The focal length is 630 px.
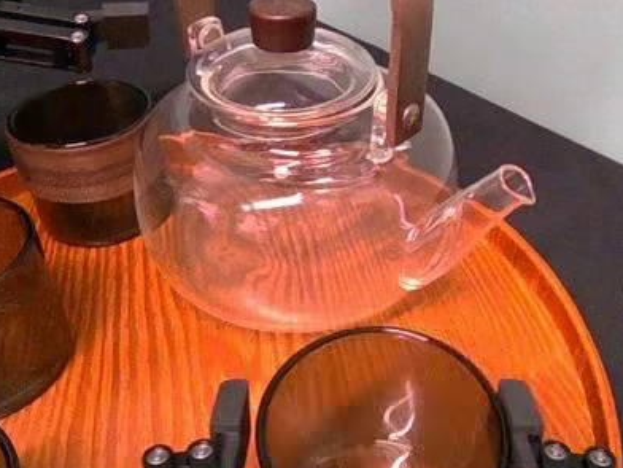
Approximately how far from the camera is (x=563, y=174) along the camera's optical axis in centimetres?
37.7

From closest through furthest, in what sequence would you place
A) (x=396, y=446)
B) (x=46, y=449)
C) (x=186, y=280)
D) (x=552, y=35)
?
1. (x=396, y=446)
2. (x=46, y=449)
3. (x=186, y=280)
4. (x=552, y=35)

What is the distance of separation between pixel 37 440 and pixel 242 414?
0.111m

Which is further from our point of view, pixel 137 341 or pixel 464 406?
pixel 137 341

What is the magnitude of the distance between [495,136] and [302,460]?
0.288 m

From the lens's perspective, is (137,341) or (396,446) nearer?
(396,446)

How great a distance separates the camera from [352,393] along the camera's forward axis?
0.198m

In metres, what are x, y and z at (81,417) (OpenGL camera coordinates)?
(-0.087, -0.070, -0.246)

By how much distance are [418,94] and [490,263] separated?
114mm

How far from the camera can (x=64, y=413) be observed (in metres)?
0.248

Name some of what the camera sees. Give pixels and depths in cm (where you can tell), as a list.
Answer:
- tray (159, 344): 27.3 cm
- glass (380, 393)

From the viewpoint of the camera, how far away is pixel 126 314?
0.288 meters

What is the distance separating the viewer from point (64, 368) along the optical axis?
0.868 feet

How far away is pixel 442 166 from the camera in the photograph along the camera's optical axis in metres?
0.257

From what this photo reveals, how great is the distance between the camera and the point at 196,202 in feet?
0.830

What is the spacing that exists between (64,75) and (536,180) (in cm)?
35.9

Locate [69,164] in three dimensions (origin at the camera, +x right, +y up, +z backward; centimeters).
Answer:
(-11.0, 3.2, -29.0)

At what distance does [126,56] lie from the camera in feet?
1.720
